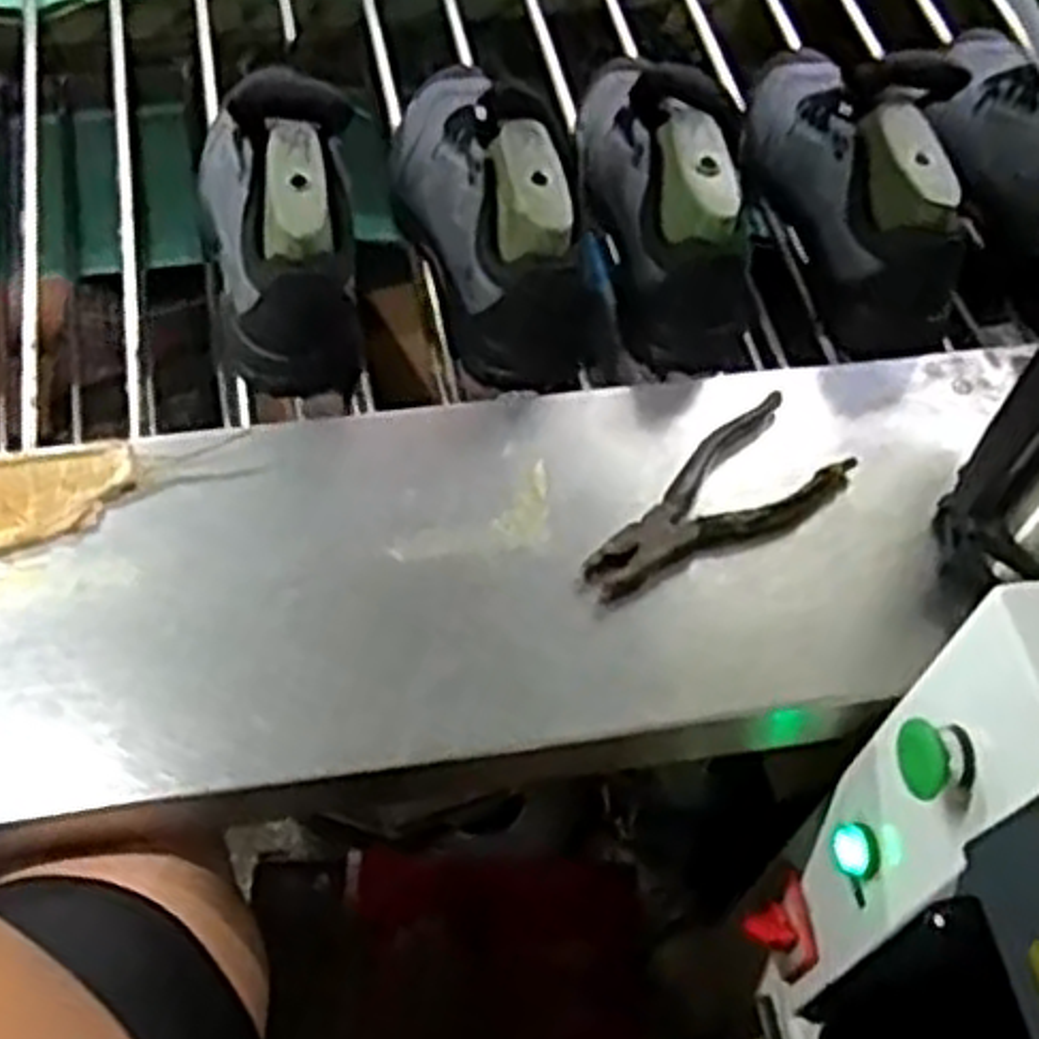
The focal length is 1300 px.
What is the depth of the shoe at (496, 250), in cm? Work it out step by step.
Edge pixels: (461, 65), (521, 391)
Physical size across the view ≈ 23.4 cm
Apparent size = √((521 − 461)² + (391 − 65)²) = 331 px
Depth = focal length × physical size / apparent size = 1300 × 23.4 / 331 = 91.9 cm
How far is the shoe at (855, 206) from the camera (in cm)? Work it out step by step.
Edge pixels: (855, 66), (855, 360)
Physical size across the view ≈ 21.0 cm
Apparent size = 360 − 66 = 294 px
Depth = focal length × physical size / apparent size = 1300 × 21.0 / 294 = 92.9 cm
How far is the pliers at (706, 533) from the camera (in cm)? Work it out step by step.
Edge pixels: (781, 392), (587, 588)
Physical size across the view ≈ 16.6 cm
Apparent size = √((781 − 587)² + (588 − 392)²) = 276 px
Depth = focal length × physical size / apparent size = 1300 × 16.6 / 276 = 78.2 cm
